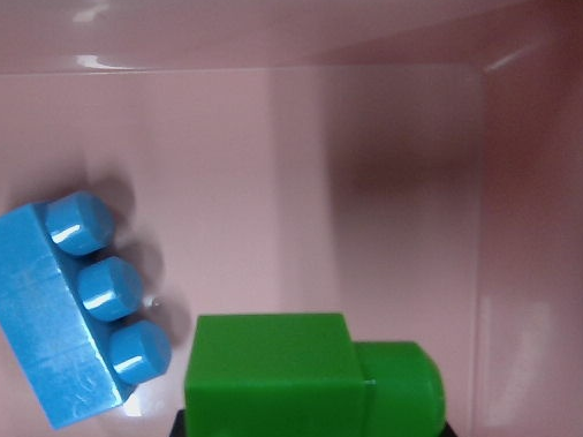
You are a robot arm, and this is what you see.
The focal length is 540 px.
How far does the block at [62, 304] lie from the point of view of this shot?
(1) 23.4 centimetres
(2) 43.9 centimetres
1
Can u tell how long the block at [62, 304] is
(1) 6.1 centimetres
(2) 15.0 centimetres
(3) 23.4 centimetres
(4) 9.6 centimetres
4
